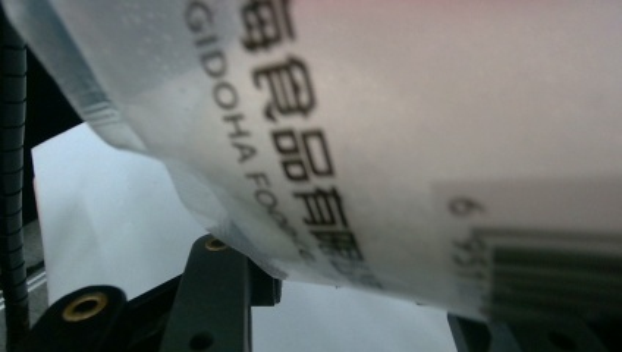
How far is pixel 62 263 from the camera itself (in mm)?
219

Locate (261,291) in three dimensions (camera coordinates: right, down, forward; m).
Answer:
(-0.013, 0.031, 0.085)

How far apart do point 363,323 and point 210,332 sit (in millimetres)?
115

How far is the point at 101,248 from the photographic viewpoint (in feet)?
0.723

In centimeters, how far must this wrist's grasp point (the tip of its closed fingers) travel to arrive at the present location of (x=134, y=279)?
15.7

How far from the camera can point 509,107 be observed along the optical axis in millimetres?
39

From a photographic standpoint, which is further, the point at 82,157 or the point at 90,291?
the point at 82,157

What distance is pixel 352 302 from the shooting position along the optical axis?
0.532ft

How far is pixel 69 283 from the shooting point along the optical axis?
0.206 metres

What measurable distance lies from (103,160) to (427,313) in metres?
0.288

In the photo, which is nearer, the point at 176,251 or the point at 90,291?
the point at 90,291

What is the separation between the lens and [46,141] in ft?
1.069

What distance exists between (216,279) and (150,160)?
0.236m

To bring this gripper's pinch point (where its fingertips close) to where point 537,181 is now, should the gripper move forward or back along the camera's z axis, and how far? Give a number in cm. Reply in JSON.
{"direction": "back", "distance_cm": 7.3}

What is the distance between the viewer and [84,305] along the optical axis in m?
0.064

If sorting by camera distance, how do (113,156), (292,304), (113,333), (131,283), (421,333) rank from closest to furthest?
(113,333) < (421,333) < (292,304) < (131,283) < (113,156)

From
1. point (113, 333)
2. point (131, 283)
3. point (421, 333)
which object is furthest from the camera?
point (131, 283)

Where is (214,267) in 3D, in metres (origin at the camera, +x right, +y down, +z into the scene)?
(-0.022, 0.021, 0.073)

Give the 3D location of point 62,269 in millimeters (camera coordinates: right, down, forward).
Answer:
(-169, 63, 216)

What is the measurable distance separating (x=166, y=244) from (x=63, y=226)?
0.099 metres

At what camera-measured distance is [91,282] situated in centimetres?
20.3

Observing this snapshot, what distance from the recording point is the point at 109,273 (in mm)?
205

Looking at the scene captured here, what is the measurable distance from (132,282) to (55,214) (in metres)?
0.116

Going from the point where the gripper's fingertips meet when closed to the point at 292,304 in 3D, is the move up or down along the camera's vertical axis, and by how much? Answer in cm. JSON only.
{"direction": "down", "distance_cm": 5.9}

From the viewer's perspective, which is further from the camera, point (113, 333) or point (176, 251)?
point (176, 251)

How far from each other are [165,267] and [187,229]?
28 millimetres

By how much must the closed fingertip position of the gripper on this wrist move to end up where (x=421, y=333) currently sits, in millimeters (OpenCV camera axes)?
(43, 64, 34)
